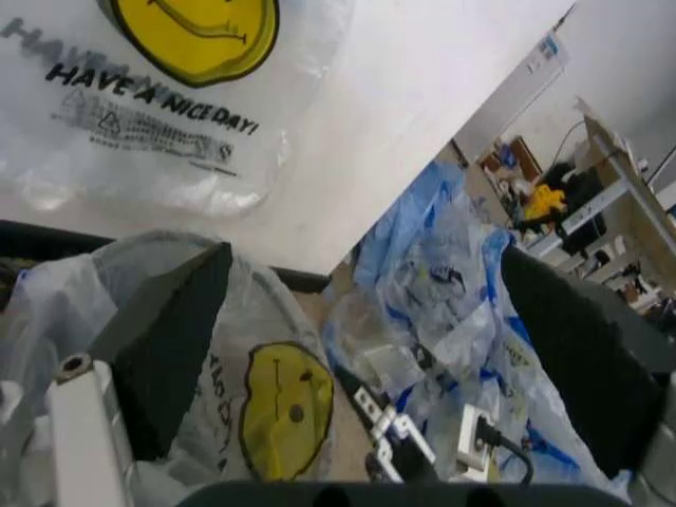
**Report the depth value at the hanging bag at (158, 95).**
33.1 centimetres

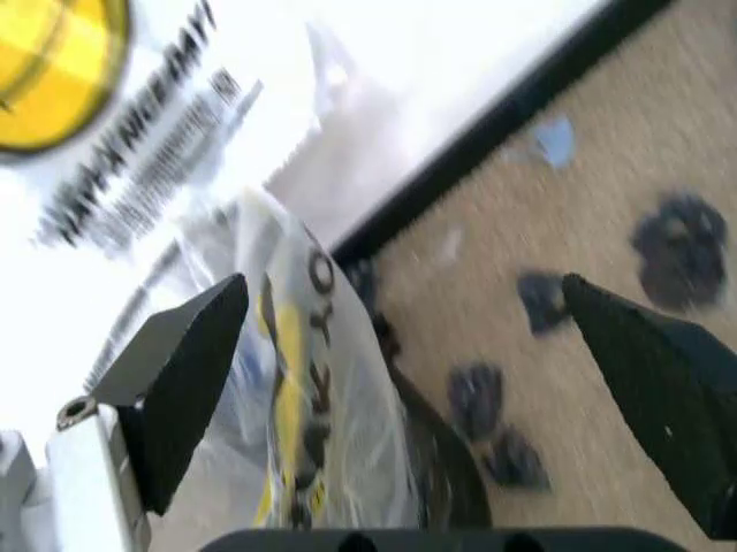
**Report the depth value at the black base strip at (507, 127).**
44.7 centimetres

